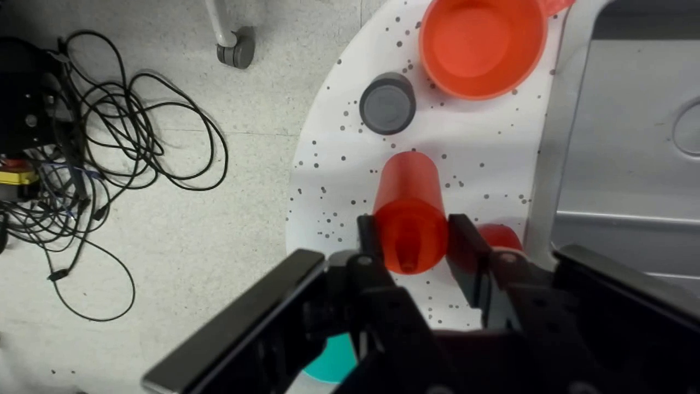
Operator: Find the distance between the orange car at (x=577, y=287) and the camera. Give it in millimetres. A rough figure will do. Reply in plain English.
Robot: No orange car in view, so I can't say.
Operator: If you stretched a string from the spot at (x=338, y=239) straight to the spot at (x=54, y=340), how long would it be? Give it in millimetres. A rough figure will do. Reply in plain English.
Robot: I'd say 1289 millimeters.
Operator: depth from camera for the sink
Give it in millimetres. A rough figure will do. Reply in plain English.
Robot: 294 millimeters.
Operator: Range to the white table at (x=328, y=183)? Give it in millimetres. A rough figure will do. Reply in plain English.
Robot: Estimated at 270 millimeters.
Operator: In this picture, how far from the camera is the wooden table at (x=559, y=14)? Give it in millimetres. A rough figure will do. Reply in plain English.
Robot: I don't see any wooden table in this image.
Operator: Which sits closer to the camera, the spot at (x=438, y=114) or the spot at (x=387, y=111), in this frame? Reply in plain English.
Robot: I'd say the spot at (x=387, y=111).
